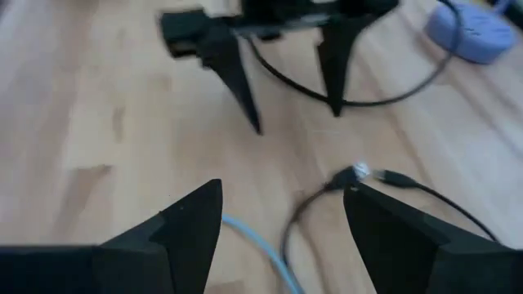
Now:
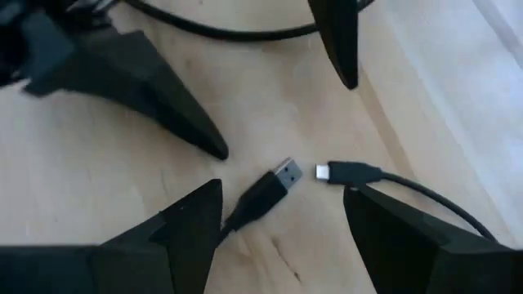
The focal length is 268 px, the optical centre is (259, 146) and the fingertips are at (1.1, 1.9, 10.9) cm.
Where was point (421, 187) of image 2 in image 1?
[443, 197]
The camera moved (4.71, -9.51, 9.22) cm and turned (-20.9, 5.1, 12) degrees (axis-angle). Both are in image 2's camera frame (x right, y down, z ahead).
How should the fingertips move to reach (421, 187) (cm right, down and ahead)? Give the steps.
In image 1: (443, 197)
Lens distortion: small
Without the rotation = (443, 197) rotated by (20.9, -5.1, -12) degrees = (410, 63)
Parallax in y = 63 - 187 = -124 px
Pixels from centre = 63 - 146 = -83 px
Depth = (focal length × move down - pixels from centre × move ahead) / parallax = (268 × (-9.51) - (-83) × 9.22) / (-124) = (-2548.68 - (-765.26)) / (-124) = -1783.42 / (-124) = 14.4 cm
Right of the camera = (x - centre x) × depth / focal length = (421 - 259) × 14.4 / 268 = 8.7 cm
Down from the camera = (y - centre y) × depth / focal length = (187 - 146) × 14.4 / 268 = 2.2 cm
Offset = (right, down, depth) - fingertips = (8.7, 2.2, 14.4) - (1.1, 1.9, 10.9) = (7.6, 0.3, 3.5) cm
Between the fingers? no
